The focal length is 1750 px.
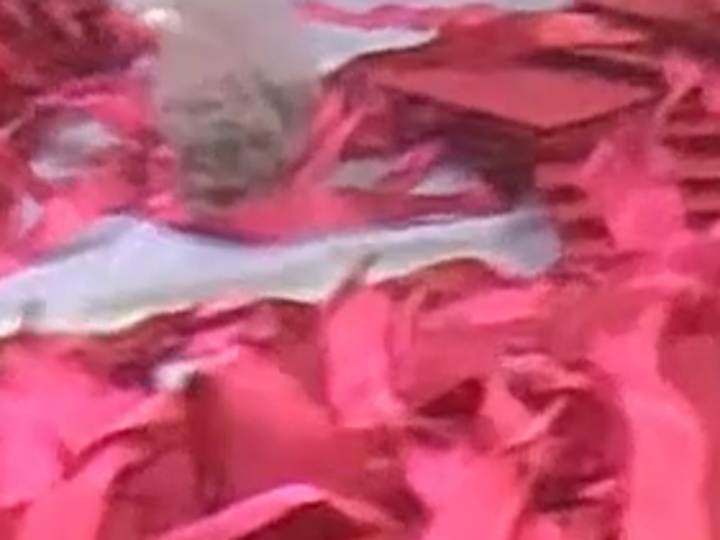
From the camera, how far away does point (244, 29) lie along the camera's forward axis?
83.8 cm

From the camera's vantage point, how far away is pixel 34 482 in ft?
1.692

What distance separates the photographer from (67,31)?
1.017 metres

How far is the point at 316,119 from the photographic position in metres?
0.904

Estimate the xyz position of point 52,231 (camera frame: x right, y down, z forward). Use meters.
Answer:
(-0.148, -0.018, 0.832)

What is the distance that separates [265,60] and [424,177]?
9.7cm

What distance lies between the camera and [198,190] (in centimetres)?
84.8

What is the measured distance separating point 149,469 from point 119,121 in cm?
43.6

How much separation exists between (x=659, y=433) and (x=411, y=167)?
43.3cm

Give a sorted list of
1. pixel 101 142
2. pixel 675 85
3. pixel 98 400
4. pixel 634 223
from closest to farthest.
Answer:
pixel 98 400 < pixel 634 223 < pixel 675 85 < pixel 101 142

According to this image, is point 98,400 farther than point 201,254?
No

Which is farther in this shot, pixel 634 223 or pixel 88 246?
pixel 88 246

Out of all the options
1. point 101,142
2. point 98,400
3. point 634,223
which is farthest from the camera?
point 101,142

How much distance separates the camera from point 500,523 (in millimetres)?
424

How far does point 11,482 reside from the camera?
51.7 cm

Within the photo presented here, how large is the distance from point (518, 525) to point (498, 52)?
0.527 meters

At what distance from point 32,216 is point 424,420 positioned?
417 mm

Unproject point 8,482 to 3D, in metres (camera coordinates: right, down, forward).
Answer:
(-0.105, 0.063, 0.517)

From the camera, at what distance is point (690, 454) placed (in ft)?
1.475

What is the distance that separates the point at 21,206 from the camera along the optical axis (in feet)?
2.771

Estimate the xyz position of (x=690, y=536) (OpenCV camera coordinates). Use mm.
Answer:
(78, 63, 418)

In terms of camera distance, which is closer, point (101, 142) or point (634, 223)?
point (634, 223)

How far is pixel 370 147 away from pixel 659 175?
0.194m
